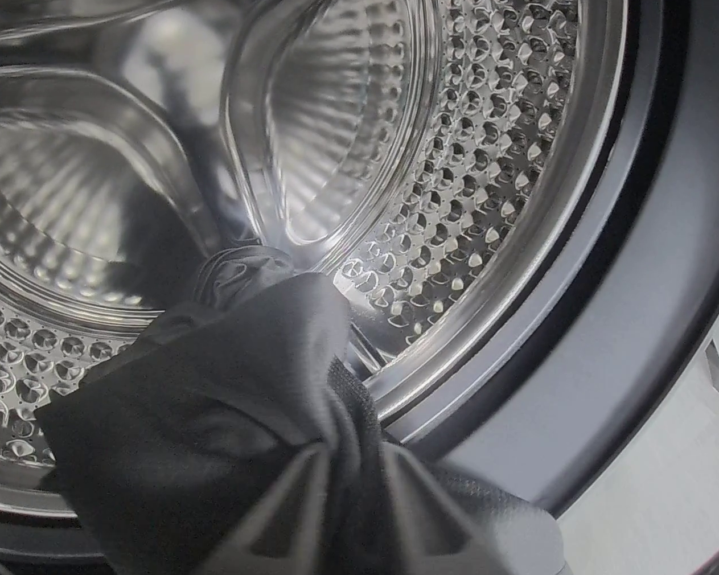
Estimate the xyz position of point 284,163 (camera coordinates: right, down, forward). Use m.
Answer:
(-0.069, -0.116, 0.257)

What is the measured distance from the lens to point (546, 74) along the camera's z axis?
17.8cm

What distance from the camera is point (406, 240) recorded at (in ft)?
1.004

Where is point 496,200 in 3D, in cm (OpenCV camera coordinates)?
(12.0, -7.6, 24.0)

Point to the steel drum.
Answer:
(144,81)

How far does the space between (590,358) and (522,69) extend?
0.234m

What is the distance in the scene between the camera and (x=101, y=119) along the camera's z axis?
15.6 centimetres

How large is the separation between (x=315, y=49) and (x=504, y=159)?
0.190 metres

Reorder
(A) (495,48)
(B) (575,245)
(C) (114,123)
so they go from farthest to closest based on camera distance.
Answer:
(A) (495,48) → (C) (114,123) → (B) (575,245)

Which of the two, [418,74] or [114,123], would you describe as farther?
[418,74]

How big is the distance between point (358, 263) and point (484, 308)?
21.9cm

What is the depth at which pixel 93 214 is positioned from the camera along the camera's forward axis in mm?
191

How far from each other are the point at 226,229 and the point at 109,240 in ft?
0.355

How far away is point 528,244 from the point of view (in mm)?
128

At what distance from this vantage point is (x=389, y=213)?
33.4cm

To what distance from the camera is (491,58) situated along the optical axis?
0.695 feet

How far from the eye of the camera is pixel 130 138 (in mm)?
177

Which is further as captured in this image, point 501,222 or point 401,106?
point 401,106
